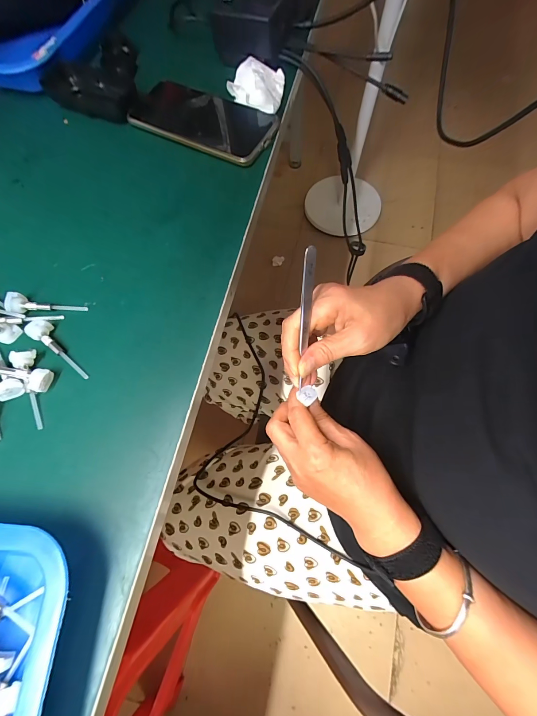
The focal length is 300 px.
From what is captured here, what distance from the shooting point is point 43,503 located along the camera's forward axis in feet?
0.72

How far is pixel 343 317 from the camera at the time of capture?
250 mm

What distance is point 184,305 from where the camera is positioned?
0.27 meters

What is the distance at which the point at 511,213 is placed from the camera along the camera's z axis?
30.7cm

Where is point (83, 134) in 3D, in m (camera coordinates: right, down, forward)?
(-0.212, -0.257, 0.348)

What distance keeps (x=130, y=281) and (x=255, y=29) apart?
1.004ft

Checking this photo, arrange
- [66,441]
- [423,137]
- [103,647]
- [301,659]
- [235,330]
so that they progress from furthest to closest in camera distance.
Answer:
[423,137], [301,659], [235,330], [66,441], [103,647]

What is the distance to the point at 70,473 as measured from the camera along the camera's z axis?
22.6 centimetres

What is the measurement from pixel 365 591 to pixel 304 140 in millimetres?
1263

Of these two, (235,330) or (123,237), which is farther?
(235,330)

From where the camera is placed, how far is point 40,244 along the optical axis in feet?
1.00

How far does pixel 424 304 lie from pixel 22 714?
379mm

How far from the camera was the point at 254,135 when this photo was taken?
36.0cm

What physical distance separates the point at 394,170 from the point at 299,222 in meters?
0.49

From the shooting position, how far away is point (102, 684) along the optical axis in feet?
0.60

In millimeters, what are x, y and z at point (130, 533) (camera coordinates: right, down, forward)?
(-96, 122, 211)

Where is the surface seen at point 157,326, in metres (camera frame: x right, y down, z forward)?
(-0.098, -0.028, 0.266)

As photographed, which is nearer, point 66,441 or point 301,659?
point 66,441

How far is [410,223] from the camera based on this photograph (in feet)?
3.65

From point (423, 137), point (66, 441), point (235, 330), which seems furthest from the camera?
point (423, 137)

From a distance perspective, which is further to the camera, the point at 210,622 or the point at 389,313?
the point at 210,622

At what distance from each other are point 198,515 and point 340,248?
39.57 inches

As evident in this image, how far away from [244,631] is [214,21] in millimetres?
1163
